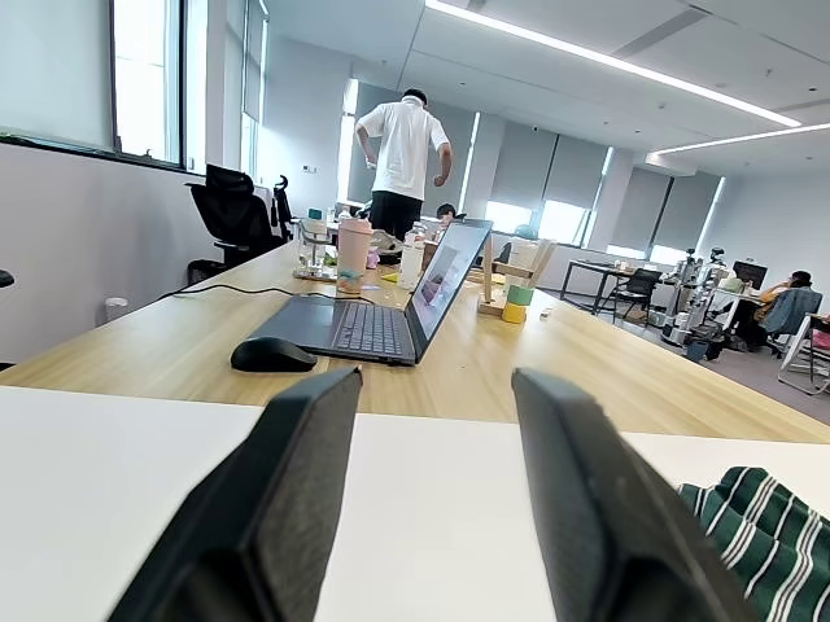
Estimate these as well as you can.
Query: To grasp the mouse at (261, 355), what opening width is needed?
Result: I'd say 4 centimeters.
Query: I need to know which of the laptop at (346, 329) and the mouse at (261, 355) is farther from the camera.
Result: It's the laptop.
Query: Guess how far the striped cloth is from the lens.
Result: Around 25 centimeters.
